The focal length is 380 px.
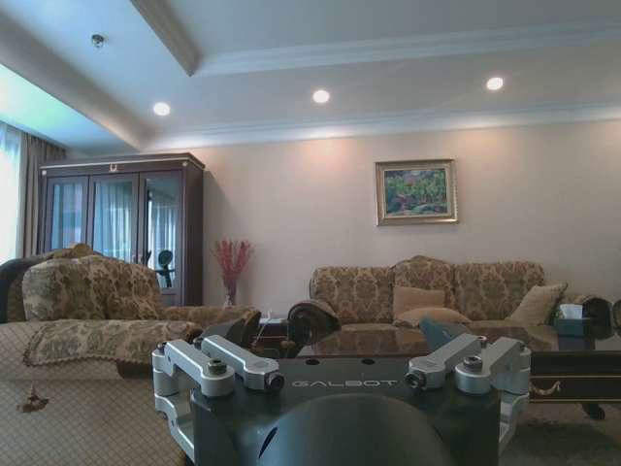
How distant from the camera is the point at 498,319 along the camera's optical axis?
3.24 metres

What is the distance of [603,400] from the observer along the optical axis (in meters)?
1.52

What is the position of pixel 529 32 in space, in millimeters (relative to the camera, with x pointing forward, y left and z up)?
(2854, -1633, 1545)

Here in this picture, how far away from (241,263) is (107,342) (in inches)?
94.33

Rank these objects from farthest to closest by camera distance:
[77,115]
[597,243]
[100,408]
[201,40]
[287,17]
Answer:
[597,243] → [77,115] → [201,40] → [287,17] → [100,408]

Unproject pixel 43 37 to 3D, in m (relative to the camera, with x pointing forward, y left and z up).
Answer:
(2.622, 1.864, 1.385)

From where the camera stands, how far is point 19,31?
100.09 inches

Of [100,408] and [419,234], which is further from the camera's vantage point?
[419,234]

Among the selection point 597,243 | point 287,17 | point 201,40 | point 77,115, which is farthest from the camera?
point 597,243

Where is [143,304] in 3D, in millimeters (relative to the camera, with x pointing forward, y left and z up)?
(2149, 957, -378)

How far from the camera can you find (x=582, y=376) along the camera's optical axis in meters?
1.53

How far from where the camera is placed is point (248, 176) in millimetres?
4040

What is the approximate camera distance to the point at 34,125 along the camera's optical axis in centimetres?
355.7

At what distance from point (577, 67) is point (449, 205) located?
60.11 inches

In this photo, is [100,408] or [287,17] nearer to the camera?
[100,408]

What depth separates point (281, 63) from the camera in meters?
3.04

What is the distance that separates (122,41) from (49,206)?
204.3 centimetres

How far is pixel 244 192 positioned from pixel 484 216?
2.44m

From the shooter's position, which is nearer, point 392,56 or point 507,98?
point 392,56

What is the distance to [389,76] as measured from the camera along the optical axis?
3224 millimetres

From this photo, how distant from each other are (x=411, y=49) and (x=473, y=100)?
3.657ft

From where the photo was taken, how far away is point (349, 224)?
3.87 meters

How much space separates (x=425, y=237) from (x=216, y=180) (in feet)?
7.35
